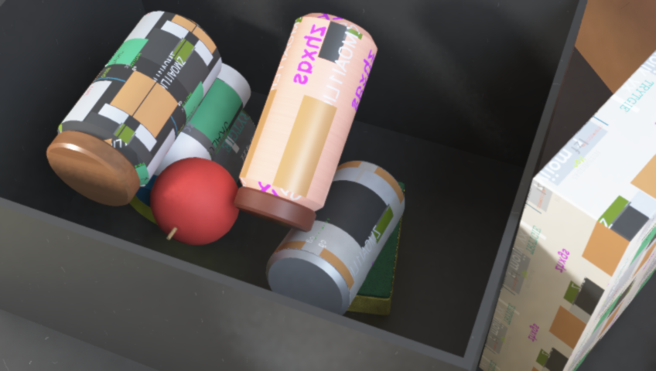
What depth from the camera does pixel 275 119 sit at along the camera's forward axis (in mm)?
542

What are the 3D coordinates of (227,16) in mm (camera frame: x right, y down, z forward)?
(-92, -154, 736)

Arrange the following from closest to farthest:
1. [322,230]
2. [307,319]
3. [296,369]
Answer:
[307,319] → [296,369] → [322,230]

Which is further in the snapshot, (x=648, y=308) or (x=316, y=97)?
(x=648, y=308)

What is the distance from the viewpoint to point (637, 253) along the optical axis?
46.6 cm

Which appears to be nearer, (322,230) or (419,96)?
(322,230)

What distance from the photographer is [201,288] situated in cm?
47.0

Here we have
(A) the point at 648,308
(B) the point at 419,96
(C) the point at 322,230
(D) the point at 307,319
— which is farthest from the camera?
(B) the point at 419,96

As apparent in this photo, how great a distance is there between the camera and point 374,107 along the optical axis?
76.1cm

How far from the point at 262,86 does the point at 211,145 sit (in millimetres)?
190

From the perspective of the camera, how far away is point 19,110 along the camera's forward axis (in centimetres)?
64.2

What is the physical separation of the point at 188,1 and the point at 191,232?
27.2cm

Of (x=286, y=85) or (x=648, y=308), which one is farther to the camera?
(x=648, y=308)

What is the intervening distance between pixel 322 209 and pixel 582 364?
0.247 metres

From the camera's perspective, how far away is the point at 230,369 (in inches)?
22.74

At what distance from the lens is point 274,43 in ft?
2.433

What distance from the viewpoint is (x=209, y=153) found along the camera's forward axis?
62.5 centimetres

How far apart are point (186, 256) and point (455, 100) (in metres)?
0.273

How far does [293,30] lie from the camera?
56.4 cm

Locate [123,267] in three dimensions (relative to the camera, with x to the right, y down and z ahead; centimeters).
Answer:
(-12.5, 5.0, 49.2)

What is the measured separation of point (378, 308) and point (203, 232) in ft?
0.577

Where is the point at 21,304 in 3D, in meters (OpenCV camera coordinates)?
(-0.249, 0.096, 0.655)

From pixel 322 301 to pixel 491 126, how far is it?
250 mm
